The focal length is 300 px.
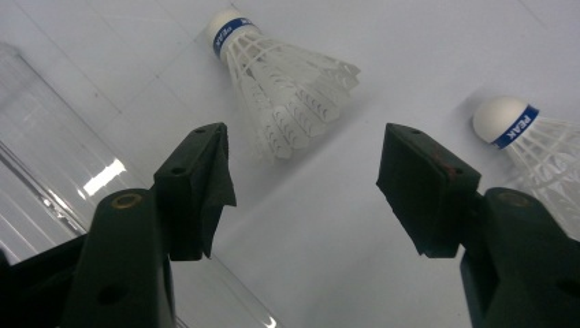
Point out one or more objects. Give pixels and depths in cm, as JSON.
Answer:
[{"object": "shuttlecock", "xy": [283, 92], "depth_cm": 12.3}]

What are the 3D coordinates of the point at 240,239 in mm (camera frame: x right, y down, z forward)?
(-29, 43, 169)

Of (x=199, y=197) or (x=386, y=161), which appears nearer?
(x=199, y=197)

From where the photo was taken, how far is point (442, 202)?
0.258ft

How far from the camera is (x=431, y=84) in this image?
0.171 meters

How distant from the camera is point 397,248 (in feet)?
0.560

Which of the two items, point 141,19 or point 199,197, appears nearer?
point 199,197

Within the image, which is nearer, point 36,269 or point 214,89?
point 36,269

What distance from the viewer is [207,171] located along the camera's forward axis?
0.302 feet

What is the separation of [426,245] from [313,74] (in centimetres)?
7.8

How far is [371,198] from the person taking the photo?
171 mm

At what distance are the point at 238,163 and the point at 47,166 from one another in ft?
0.360

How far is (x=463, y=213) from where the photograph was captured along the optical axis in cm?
8.0

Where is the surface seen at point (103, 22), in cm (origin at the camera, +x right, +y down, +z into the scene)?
(-10.7, -8.2, 16.9)

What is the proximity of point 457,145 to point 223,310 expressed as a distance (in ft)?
0.542

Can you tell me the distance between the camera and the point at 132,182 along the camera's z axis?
169 millimetres

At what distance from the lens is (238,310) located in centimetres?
16.9

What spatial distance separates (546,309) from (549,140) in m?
0.131
